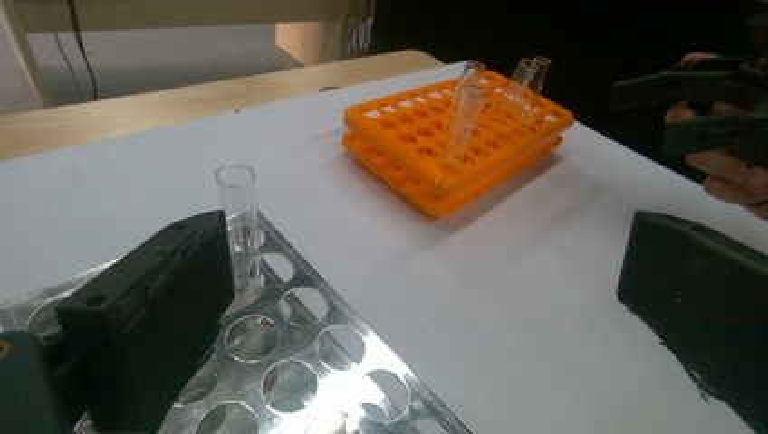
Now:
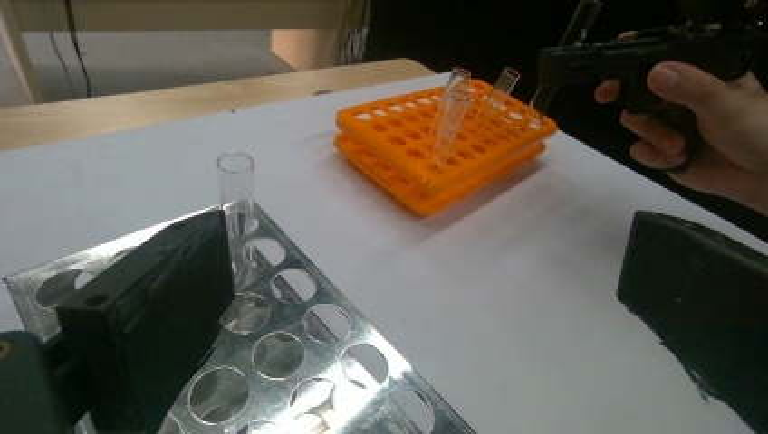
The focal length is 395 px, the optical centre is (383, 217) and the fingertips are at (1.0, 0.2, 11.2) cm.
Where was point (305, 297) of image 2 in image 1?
[316, 316]
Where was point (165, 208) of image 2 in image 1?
[167, 217]
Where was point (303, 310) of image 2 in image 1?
[315, 333]
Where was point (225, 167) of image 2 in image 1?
[224, 180]
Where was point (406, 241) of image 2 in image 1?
[420, 244]
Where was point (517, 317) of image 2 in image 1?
[536, 323]
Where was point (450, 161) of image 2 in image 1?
[464, 159]
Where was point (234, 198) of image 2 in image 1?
[236, 211]
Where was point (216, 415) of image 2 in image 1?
out of view
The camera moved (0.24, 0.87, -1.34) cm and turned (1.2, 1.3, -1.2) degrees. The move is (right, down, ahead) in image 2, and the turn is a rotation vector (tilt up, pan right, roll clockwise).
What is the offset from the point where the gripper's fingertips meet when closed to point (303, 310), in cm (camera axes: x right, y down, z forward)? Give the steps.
In image 1: (315, 333)
Lens distortion: small
Corrected for the turn = (315, 333) rotated by (-1.2, -1.3, 1.2) degrees = (303, 341)
Shift in y = 341 - 310 = 31 px
Pixels from centre = 341 - 217 = 124 px
Depth = (focal length · move down - pixels from centre · move ahead) / shift = (395 · 0.87 - 124 · (-1.34)) / 31 = (343.65 - (-166.16)) / 31 = 509.81 / 31 = 16.4 cm
Right of the camera = (x - centre x) · depth / focal length = (303 - 383) · 16.4 / 395 = -3.3 cm
Down from the camera = (y - centre y) · depth / focal length = (310 - 217) · 16.4 / 395 = 3.9 cm
Offset = (right, down, depth) - fingertips = (-3.3, 3.9, 16.4) - (1.0, 0.2, 11.2) = (-4.3, 3.7, 5.2) cm
Would closing now pinch that exact spot? no
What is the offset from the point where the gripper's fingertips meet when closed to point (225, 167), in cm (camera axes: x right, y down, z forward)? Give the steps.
In image 1: (224, 180)
Lens distortion: small
Corrected for the turn = (224, 180) rotated by (-1.2, -1.3, 1.2) degrees = (215, 185)
Shift in y = 185 - 167 = 18 px
Pixels from centre = 185 - 217 = -32 px
Depth = (focal length · move down - pixels from centre · move ahead) / shift = (395 · 0.87 - (-32) · (-1.34)) / 18 = (343.65 - 42.88) / 18 = 300.77 / 18 = 16.7 cm
Right of the camera = (x - centre x) · depth / focal length = (225 - 383) · 16.7 / 395 = -6.7 cm
Down from the camera = (y - centre y) · depth / focal length = (167 - 217) · 16.7 / 395 = -2.1 cm
Offset = (right, down, depth) - fingertips = (-6.7, -2.1, 16.7) - (1.0, 0.2, 11.2) = (-7.7, -2.3, 5.5) cm
Would closing now pinch that exact spot? no
